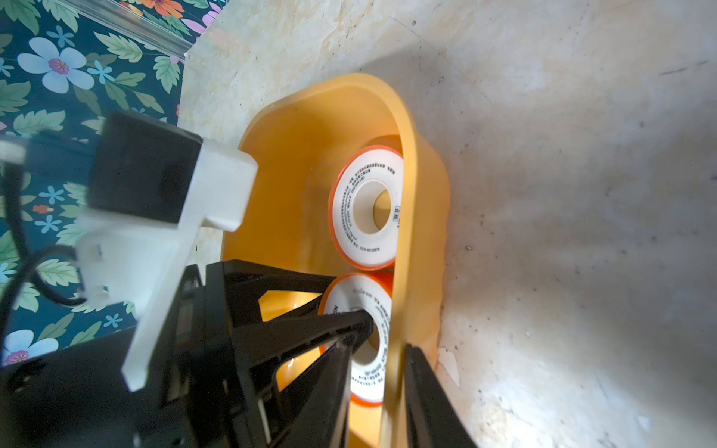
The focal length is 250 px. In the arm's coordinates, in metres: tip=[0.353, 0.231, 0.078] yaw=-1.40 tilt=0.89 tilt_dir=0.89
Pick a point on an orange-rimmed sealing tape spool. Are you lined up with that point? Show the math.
Orange-rimmed sealing tape spool: at (372, 174)
Going straight down, the gripper lands at: (431, 333)
Offset right in the image ≈ -0.026 m
Offset up in the image ≈ 0.083 m
Image right, in the arm's axes = (cos(yaw), sin(yaw)) = (cos(-1.40), sin(-1.40)) = (0.170, -0.985)
Image up, in the arm's axes = (-sin(yaw), cos(yaw)) = (0.985, 0.170)
Move = offset right × image right + offset up × image up = -0.026 × (0.170, -0.985) + 0.083 × (0.985, 0.170) = (0.077, 0.040) m
New position = tip + move = (0.353, 0.231) + (0.077, 0.040) = (0.430, 0.271) m
Distance to move = √(0.077² + 0.040²) = 0.087 m
Lined up (within 0.02 m)? 0.087 ≥ 0.02, so no
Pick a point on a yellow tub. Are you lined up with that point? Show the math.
Yellow tub: at (304, 134)
Going straight down, the gripper lands at: (431, 333)
Offset right in the image ≈ -0.076 m
Offset up in the image ≈ 0.118 m
Image right, in the arm's axes = (cos(yaw), sin(yaw)) = (cos(-1.40), sin(-1.40)) = (0.170, -0.985)
Image up, in the arm's axes = (-sin(yaw), cos(yaw)) = (0.985, 0.170)
Move = offset right × image right + offset up × image up = -0.076 × (0.170, -0.985) + 0.118 × (0.985, 0.170) = (0.103, 0.095) m
New position = tip + move = (0.353, 0.231) + (0.103, 0.095) = (0.456, 0.326) m
Distance to move = √(0.103² + 0.095²) = 0.140 m
Lined up (within 0.02 m)? 0.140 ≥ 0.02, so no
